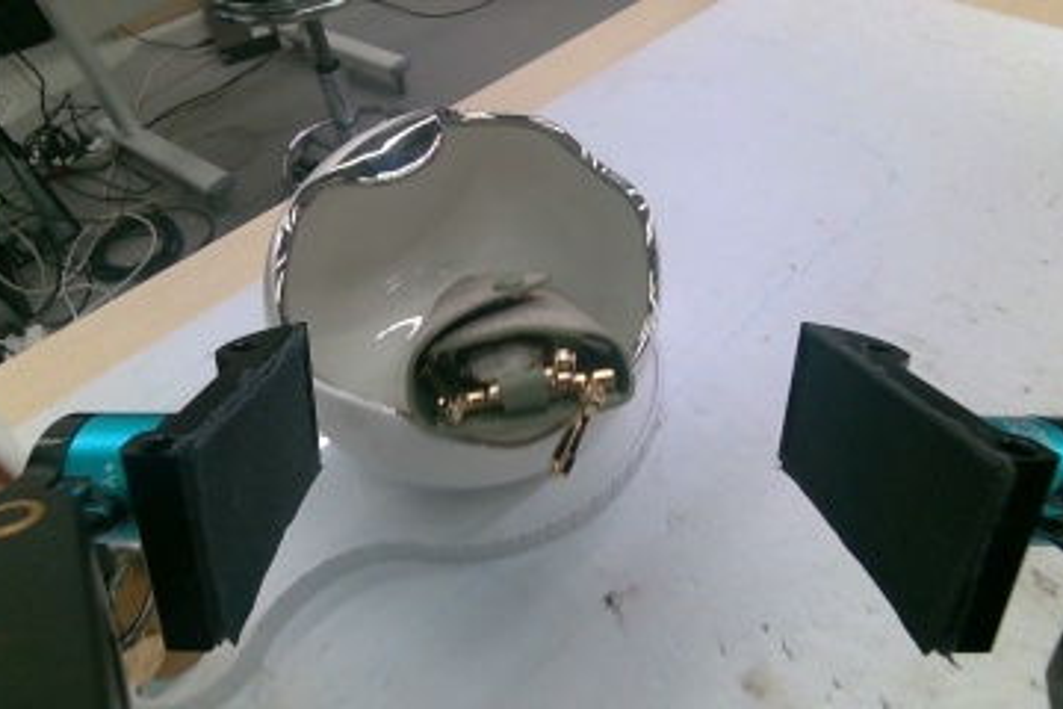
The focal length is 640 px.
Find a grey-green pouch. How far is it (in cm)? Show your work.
Location: (500, 326)
Opposite edges: (411, 360), (627, 360)
Size in the image = 627 - 411 = 216 px
Real size ≈ 5.8 cm
Depth = focal length × real size / size in the image = 640 × 5.8 / 216 = 17.2 cm
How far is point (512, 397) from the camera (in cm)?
16.6
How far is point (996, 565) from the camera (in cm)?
6.8
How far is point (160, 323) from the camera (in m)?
0.357
